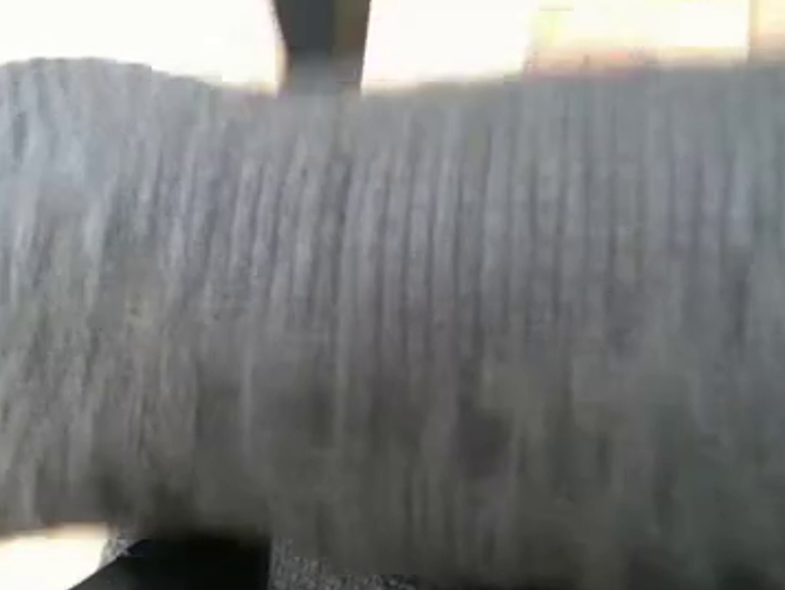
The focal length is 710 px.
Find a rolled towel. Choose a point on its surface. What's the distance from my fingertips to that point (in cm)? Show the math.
Where the fingertips would meet: pixel (399, 503), depth ≈ 11.0 cm
Rolled towel: pixel (504, 353), depth ≈ 5.9 cm
Ahead = object depth − fingertip depth = 5.9 − 11.0 = -5.1 cm
Right of the fingertips ≈ 0.4 cm
Down from the fingertips ≈ -2.1 cm
Total distance = √(ahead² + right² + down²) = √((-5.1)² + 0.4² + (-2.1)²) = 5.5 cm
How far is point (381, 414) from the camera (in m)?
0.063
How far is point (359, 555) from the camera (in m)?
0.069
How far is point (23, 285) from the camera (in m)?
0.068
